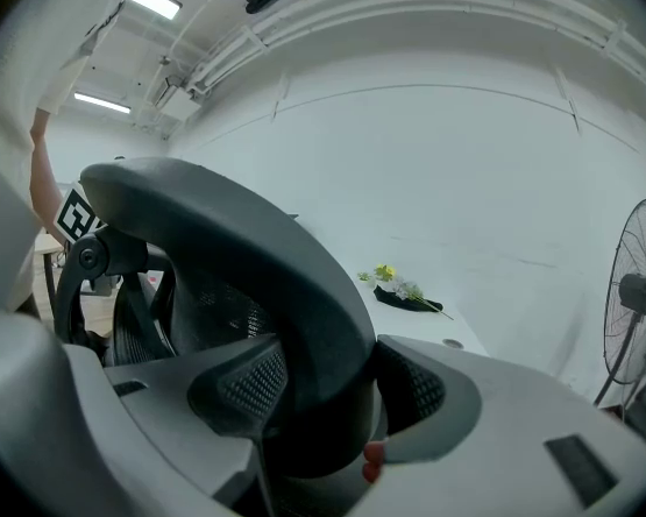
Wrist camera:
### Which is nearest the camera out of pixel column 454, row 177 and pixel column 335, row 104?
Pixel column 454, row 177.

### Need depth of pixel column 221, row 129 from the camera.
1.999 meters.

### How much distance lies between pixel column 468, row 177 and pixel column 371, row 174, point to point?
0.608 meters.

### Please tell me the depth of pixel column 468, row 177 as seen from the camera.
0.787 meters.

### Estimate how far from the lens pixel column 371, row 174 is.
1.065 meters.

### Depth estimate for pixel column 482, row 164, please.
0.736 meters.

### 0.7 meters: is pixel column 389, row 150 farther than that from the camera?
Yep.

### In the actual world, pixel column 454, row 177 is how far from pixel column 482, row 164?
0.208 meters.

